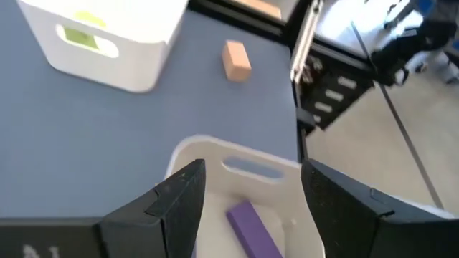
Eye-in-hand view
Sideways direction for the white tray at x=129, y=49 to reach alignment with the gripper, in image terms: right.
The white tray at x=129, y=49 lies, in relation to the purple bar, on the left side of it in the image.
